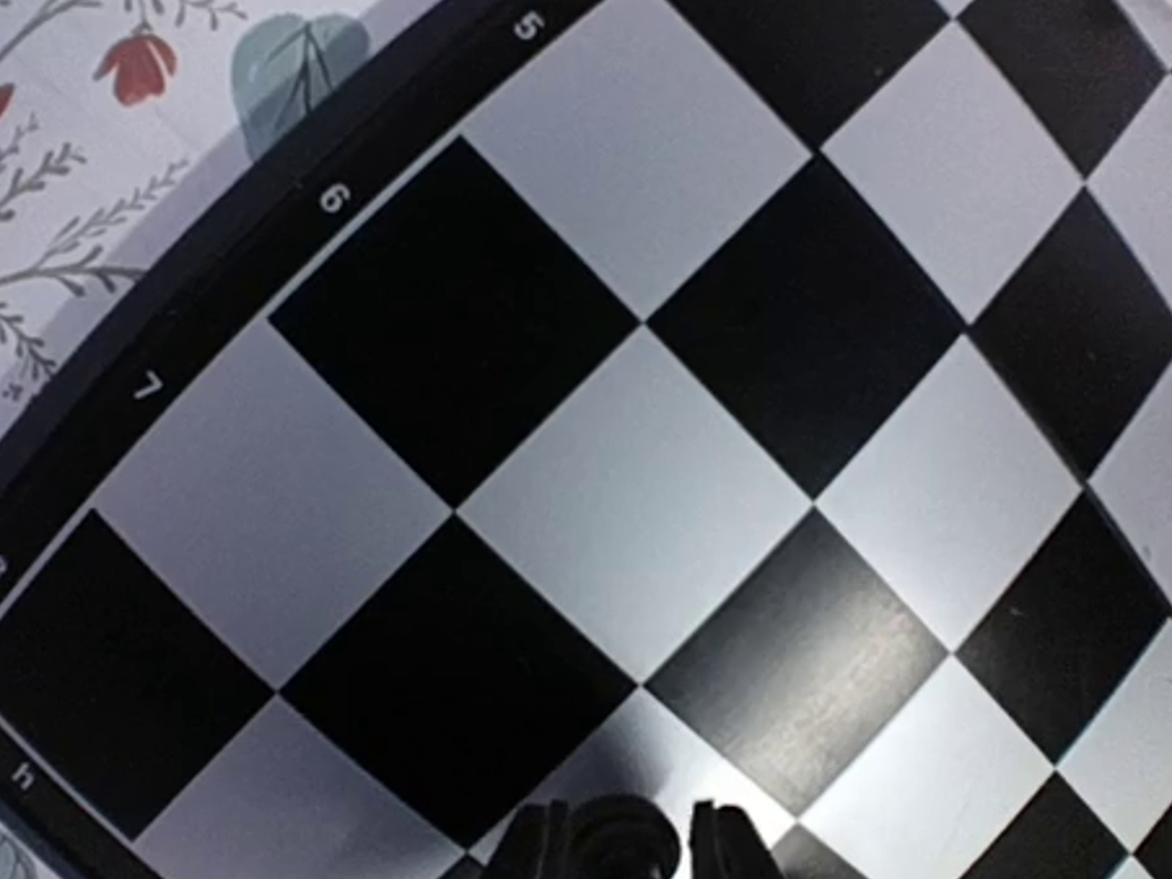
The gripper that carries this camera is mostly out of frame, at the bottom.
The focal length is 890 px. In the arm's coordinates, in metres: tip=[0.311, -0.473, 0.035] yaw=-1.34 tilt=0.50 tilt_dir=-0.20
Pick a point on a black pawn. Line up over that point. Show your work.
Black pawn: pixel (628, 851)
Where the gripper would land: (634, 839)
Error right in the image ≈ 0.000 m
Error up in the image ≈ -0.002 m
Image right, in the arm's axes = (cos(yaw), sin(yaw)) = (cos(-1.34), sin(-1.34)) = (0.229, -0.973)
Image up, in the arm's axes = (-sin(yaw), cos(yaw)) = (0.973, 0.229)
Move = error right * image right + error up * image up = 0.000 * (0.229, -0.973) + (-0.002) * (0.973, 0.229) = (-0.002, 0.000) m
Target = tip + move = (0.311, -0.473) + (-0.002, 0.000) = (0.309, -0.473) m
Length of the move = sqrt((-0.002)^2 + 0.000^2) = 0.002 m
Lined up already (within 0.02 m)? 0.002 < 0.02, so yes
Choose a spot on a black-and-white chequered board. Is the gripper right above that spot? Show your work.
Black-and-white chequered board: pixel (797, 385)
Where the gripper would land: (634, 839)
Error right in the image ≈ 0.024 m
Error up in the image ≈ 0.052 m
Image right, in the arm's axes = (cos(yaw), sin(yaw)) = (cos(-1.34), sin(-1.34)) = (0.229, -0.973)
Image up, in the arm's axes = (-sin(yaw), cos(yaw)) = (0.973, 0.229)
Move = error right * image right + error up * image up = 0.024 * (0.229, -0.973) + 0.052 * (0.973, 0.229) = (0.056, -0.011) m
Target = tip + move = (0.311, -0.473) + (0.056, -0.011) = (0.367, -0.484) m
Length of the move = sqrt(0.056^2 + (-0.011)^2) = 0.057 m
Lined up (within 0.02 m)? 0.057 >= 0.02, so no
